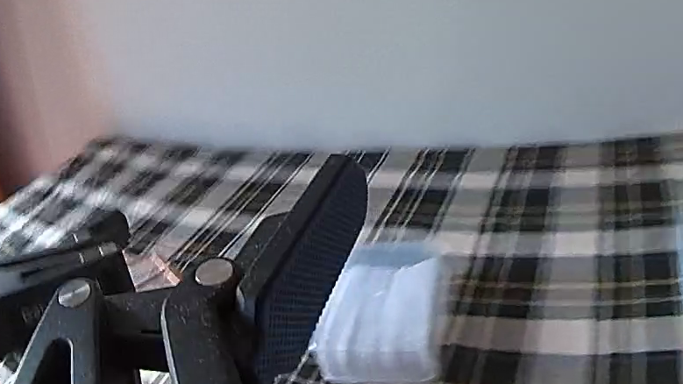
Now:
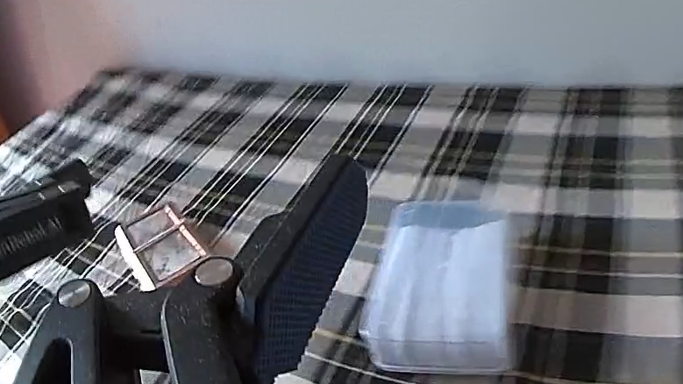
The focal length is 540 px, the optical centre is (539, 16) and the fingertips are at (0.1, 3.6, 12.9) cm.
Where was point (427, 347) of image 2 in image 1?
[365, 362]
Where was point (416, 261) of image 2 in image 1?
[361, 293]
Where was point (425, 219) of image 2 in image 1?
[374, 260]
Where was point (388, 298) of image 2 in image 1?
[336, 323]
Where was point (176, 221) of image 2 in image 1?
[161, 267]
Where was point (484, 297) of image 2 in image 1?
[415, 321]
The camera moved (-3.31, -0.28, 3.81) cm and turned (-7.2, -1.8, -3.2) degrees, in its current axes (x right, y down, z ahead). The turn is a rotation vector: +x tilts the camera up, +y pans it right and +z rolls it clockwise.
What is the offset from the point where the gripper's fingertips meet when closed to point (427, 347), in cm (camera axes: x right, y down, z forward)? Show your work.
Match in image 1: (365, 362)
Lens distortion: too large to triangulate
Estimated depth: about 15.9 cm
Right of the camera: about -3.9 cm
Down from the camera: about 11.5 cm
From the fingertips = (right, down, depth) - fingertips = (-3.9, 11.5, 15.9) - (0.1, 3.6, 12.9) = (-4.0, 7.9, 3.0) cm
Between the fingers? no
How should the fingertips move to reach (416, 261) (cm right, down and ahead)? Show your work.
Match in image 1: (361, 293)
Lens distortion: too large to triangulate
Estimated depth: about 19.7 cm
Right of the camera: about -4.9 cm
Down from the camera: about 9.8 cm
From the fingertips = (right, down, depth) - fingertips = (-4.9, 9.8, 19.7) - (0.1, 3.6, 12.9) = (-5.0, 6.2, 6.8) cm
Between the fingers? no
